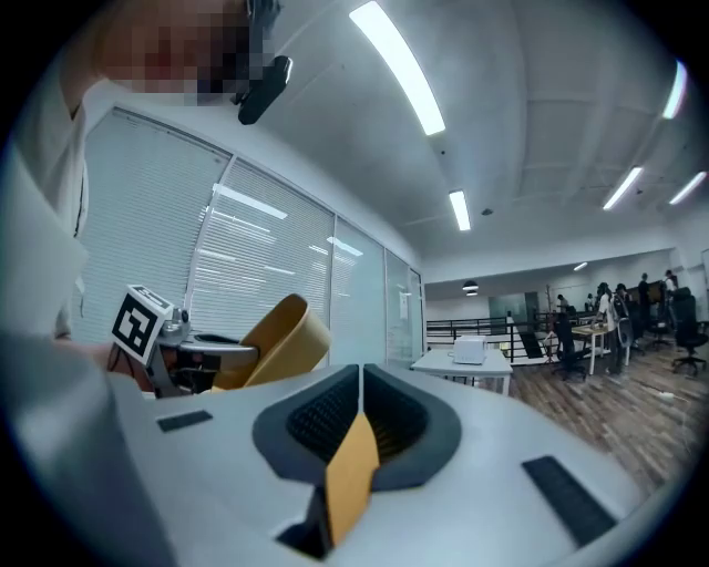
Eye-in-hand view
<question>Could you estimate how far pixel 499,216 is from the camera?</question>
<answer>3307 millimetres.</answer>
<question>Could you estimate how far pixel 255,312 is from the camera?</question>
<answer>999 millimetres.</answer>
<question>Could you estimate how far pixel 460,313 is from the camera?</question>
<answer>6121 millimetres.</answer>
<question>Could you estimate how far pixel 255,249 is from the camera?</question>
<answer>1048 millimetres.</answer>
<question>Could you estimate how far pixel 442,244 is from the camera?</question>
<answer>4178 millimetres.</answer>
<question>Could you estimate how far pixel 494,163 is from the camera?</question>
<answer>2054 millimetres.</answer>
